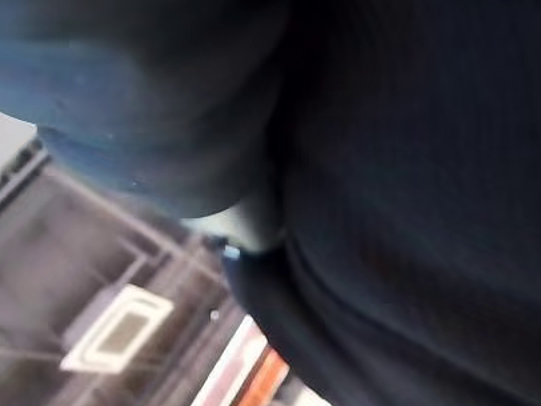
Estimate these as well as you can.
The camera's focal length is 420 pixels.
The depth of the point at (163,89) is 0.067 m.
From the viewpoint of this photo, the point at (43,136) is 0.083 m away.
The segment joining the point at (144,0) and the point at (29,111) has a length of 0.031 m.
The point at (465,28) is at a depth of 0.071 m.
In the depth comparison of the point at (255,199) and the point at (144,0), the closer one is the point at (144,0).
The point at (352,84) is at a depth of 0.081 m.
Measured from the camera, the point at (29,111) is 0.076 m away.
